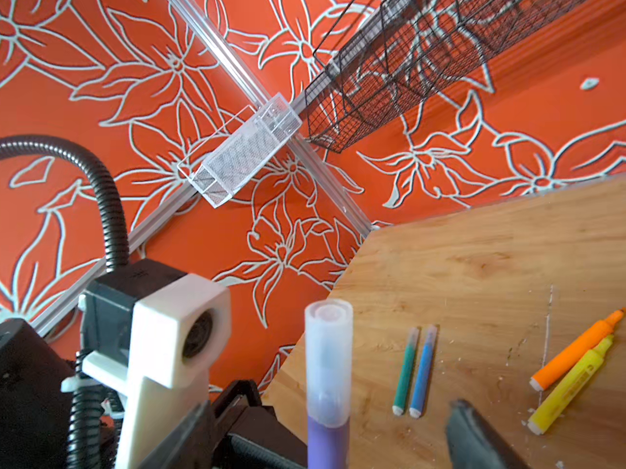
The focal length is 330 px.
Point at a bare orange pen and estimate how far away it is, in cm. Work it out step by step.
Pixel: (577, 348)
Opposite edges: (537, 384), (625, 309)
Size in the image = √((625 − 537)² + (384 − 309)²) = 116 px
Real size ≈ 11.8 cm
Depth = focal length × real size / size in the image = 330 × 11.8 / 116 = 33.6 cm
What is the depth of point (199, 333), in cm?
12.9
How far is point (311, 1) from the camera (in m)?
0.61
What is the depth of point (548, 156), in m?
0.56
